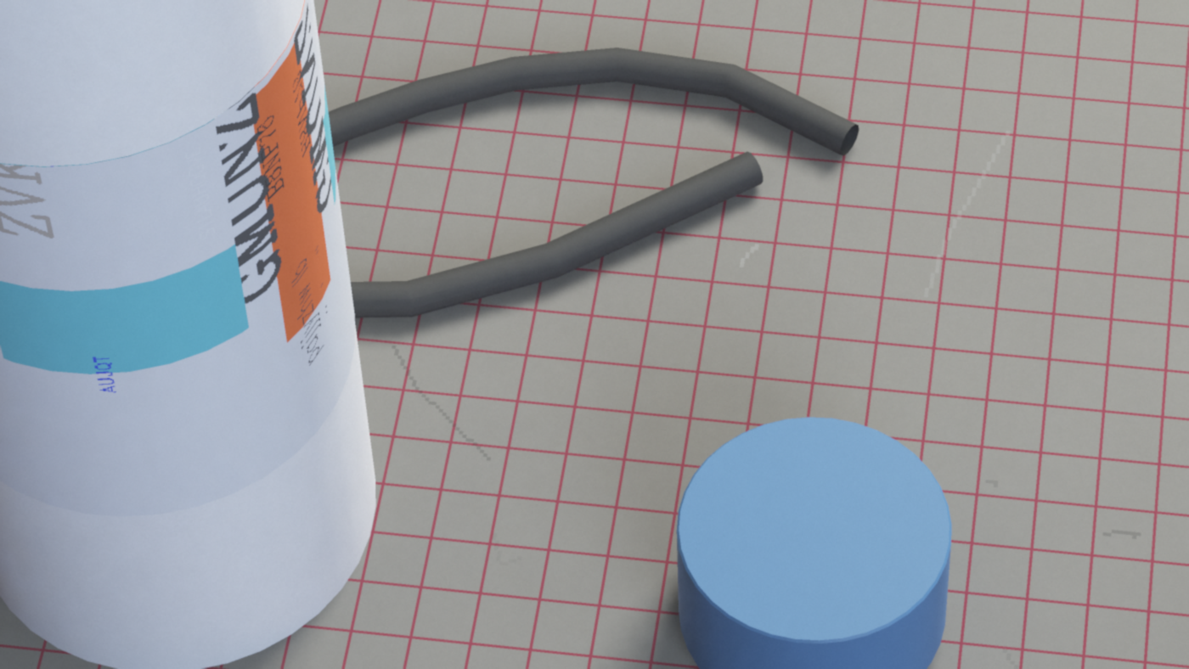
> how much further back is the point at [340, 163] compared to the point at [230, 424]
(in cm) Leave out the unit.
10.0
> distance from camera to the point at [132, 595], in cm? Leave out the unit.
55.5
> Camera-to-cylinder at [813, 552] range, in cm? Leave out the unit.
55.5
